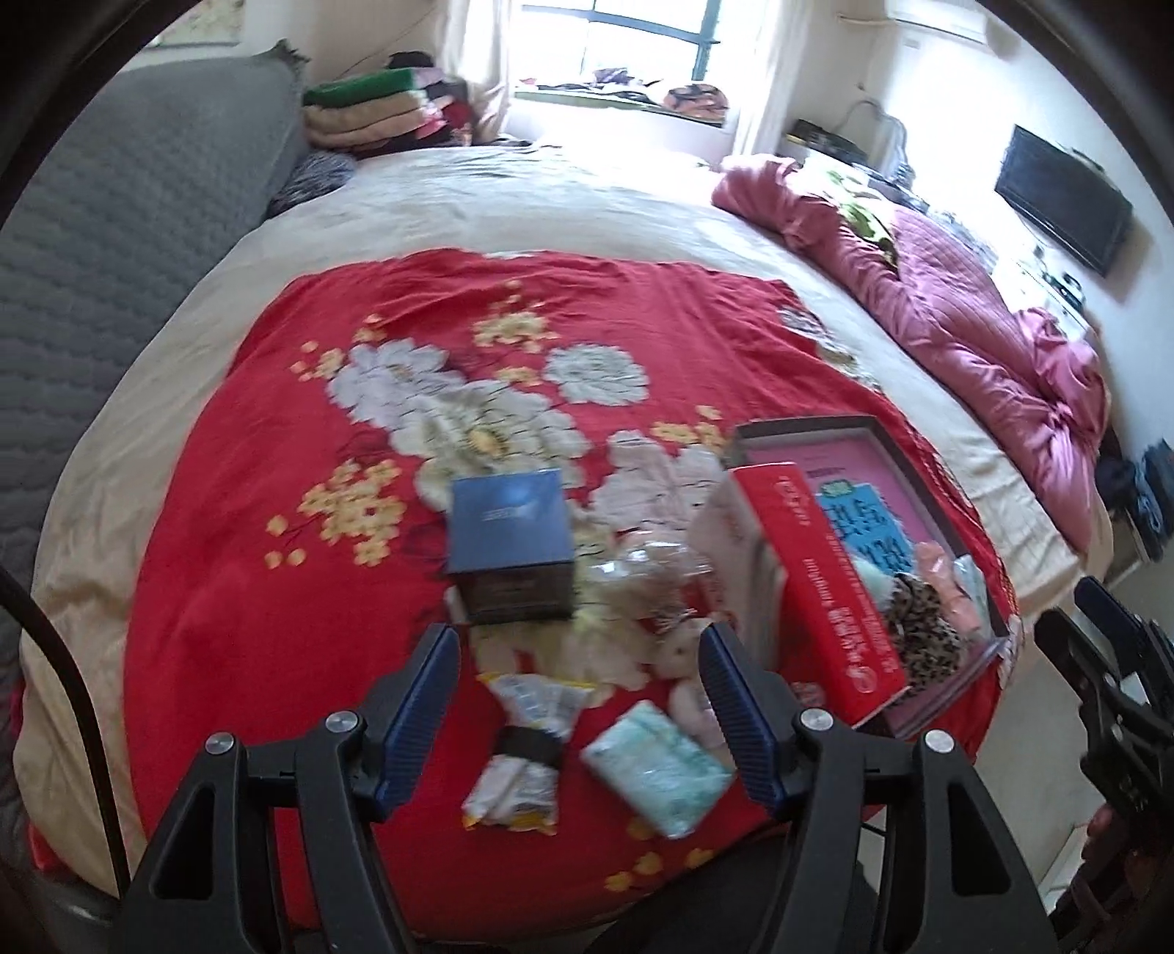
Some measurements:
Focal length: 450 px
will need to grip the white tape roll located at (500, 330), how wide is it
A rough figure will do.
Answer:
I'd need a view that shows the white tape roll, and this one doesn't.
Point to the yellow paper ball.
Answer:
I can't see the yellow paper ball here.
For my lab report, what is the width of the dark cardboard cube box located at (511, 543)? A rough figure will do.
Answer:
7 centimetres
